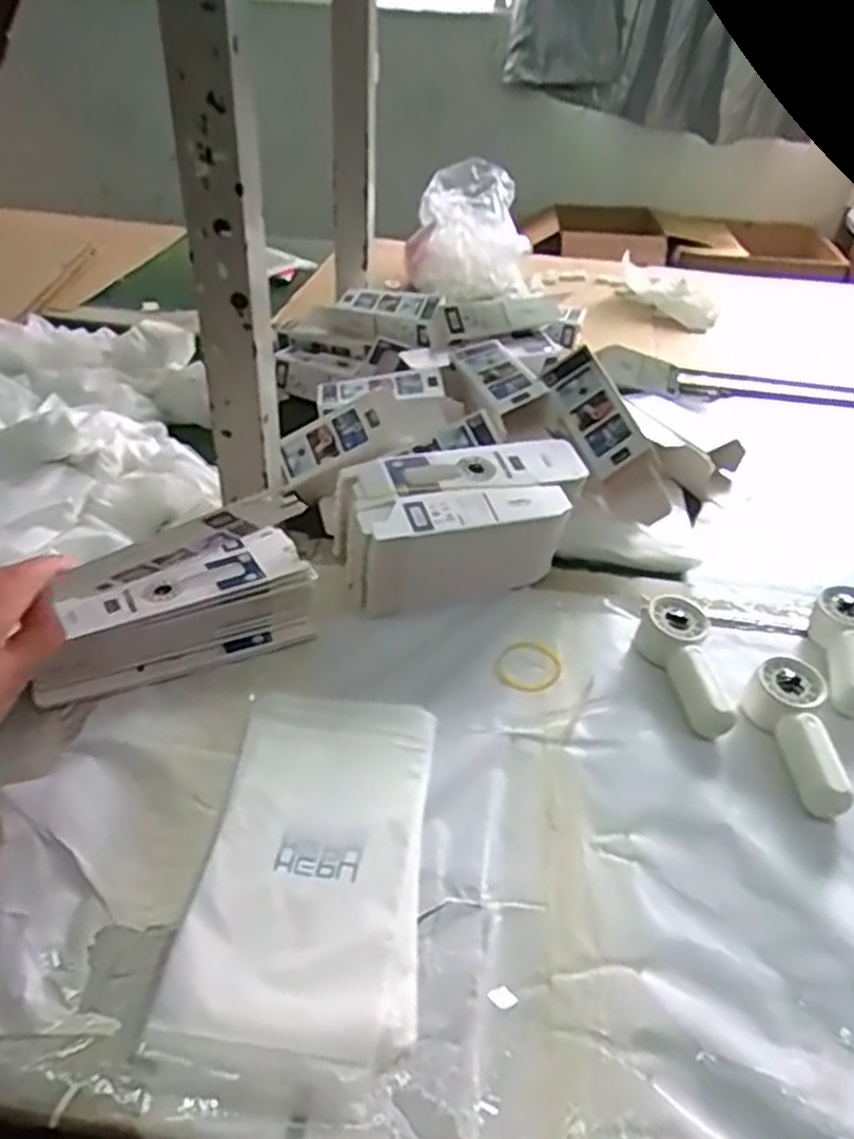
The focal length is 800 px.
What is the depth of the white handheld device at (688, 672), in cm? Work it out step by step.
Edges: (648, 602), (734, 724)
True size ≈ 10.7 cm
Size in the image = √((734 − 648)² + (724 − 602)²) = 149 px
Distance = focal length × true size ÷ size in the image = 800 × 10.7 ÷ 149 = 57.4 cm
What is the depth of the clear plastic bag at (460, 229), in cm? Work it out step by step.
Edges: (468, 158), (468, 299)
True size ≈ 21.1 cm
Size in the image = 299 − 158 = 141 px
Distance = focal length × true size ÷ size in the image = 800 × 21.1 ÷ 141 = 119.7 cm
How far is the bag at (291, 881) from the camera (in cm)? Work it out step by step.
Edges: (291, 696), (291, 1064)
True size ≈ 21.3 cm
Size in the image = 1064 − 696 = 368 px
Distance = focal length × true size ÷ size in the image = 800 × 21.3 ÷ 368 = 46.3 cm
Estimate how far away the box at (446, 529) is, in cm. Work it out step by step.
Edges: (336, 508), (588, 474)
True size ≈ 20.5 cm
Size in the image = √((588 − 336)² + (508 − 474)²) = 254 px
Distance = focal length × true size ÷ size in the image = 800 × 20.5 ÷ 254 = 64.6 cm
